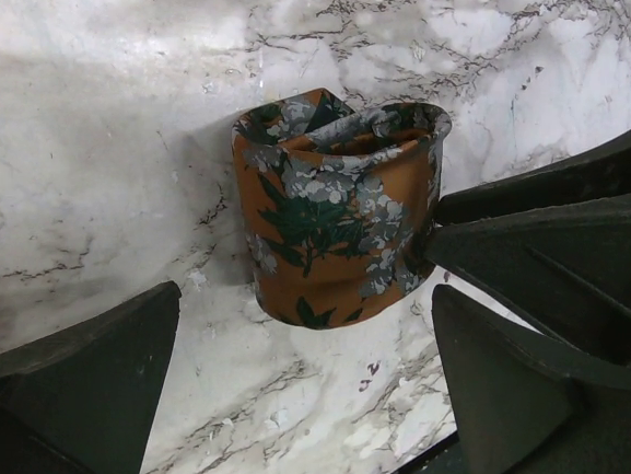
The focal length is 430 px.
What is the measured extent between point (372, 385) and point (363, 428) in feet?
0.099

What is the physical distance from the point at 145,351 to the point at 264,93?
113 millimetres

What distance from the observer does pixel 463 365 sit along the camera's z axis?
0.378 ft

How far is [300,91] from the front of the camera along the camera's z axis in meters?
0.190

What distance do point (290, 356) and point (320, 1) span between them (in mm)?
168

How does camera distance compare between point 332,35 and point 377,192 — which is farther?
point 332,35

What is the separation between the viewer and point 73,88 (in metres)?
0.141

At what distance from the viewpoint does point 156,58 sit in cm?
15.4

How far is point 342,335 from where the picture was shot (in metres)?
0.240

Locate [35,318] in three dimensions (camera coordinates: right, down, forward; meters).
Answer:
(-0.098, 0.028, 0.150)

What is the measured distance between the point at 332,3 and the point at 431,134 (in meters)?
0.081

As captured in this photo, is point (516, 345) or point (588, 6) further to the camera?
point (588, 6)

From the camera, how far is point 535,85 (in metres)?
0.294

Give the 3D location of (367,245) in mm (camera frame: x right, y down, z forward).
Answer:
(19, 3, 154)

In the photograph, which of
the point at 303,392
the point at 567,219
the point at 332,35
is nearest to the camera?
the point at 567,219

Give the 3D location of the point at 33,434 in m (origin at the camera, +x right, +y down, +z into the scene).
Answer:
(-0.049, 0.034, 0.075)

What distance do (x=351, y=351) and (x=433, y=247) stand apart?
0.352 feet

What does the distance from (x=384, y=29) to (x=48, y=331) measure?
0.639ft

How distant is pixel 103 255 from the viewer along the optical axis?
158 mm

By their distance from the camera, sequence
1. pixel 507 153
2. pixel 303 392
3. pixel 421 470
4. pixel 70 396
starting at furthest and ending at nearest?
pixel 421 470 → pixel 507 153 → pixel 303 392 → pixel 70 396

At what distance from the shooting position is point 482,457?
0.333ft

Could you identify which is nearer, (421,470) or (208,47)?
(208,47)

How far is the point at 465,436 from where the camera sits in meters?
0.114
